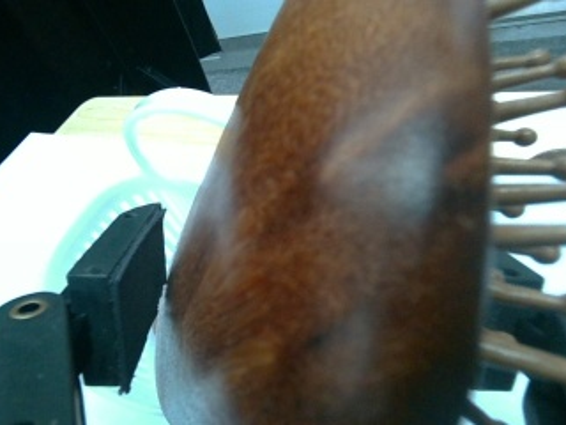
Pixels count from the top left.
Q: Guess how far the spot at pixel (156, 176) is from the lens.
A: 188 mm
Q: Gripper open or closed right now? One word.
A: Open
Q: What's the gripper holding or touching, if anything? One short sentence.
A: It's holding a brown hairbrush between its jaws.
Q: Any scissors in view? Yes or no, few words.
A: No, no scissors visible.
